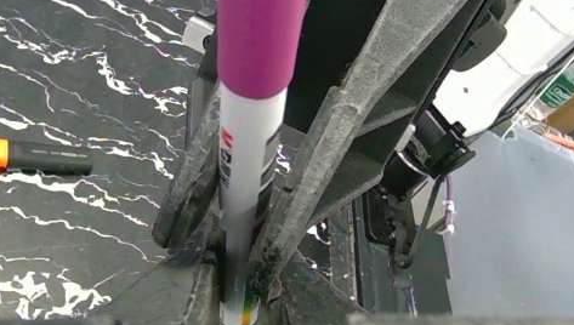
**Find the depth of point (x=20, y=10). [cm] No need to be exact.**
55 cm

**If I'm looking through this camera, how far away is point (x=516, y=165) in cm? No need to be exact.**
89 cm

**How far from point (x=426, y=292) is point (x=442, y=23) in cm? No need to be exact.**
53 cm

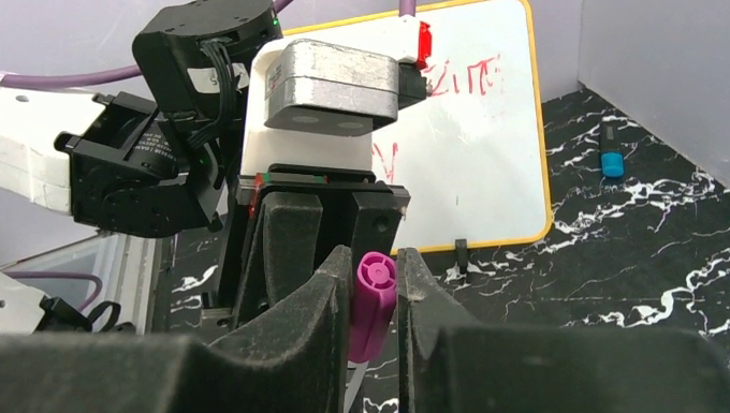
**Find the depth of point (x=400, y=300). [cm] No need to be exact.**
10 cm

**If I'm looking through this camera, how far away is point (x=259, y=200) in cm? No need to be exact.**
19 cm

**How far from point (x=259, y=200) is point (x=400, y=300) in cm? No need to be exact.**
11 cm

